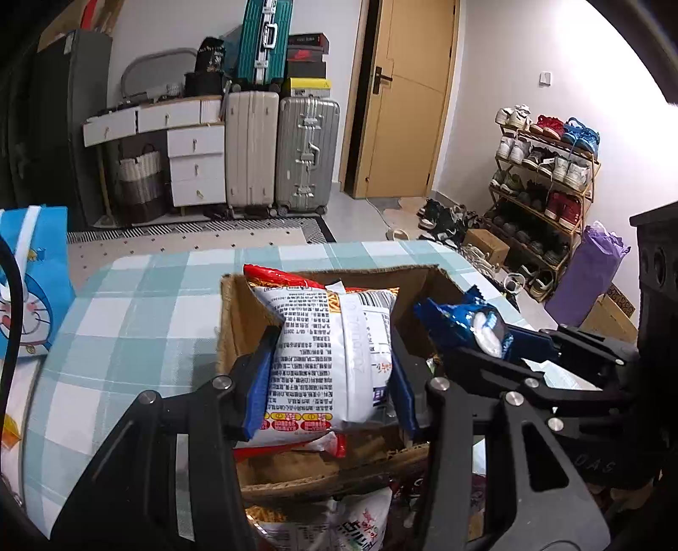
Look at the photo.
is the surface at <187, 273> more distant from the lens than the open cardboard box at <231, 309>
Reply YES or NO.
YES.
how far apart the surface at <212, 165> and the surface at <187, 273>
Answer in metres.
1.285 metres.
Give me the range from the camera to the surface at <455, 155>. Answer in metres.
2.240 metres.
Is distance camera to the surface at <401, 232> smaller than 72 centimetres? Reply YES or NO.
NO.
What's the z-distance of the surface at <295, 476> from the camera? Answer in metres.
0.158 metres.
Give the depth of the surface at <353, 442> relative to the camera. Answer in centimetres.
18.4 centimetres.
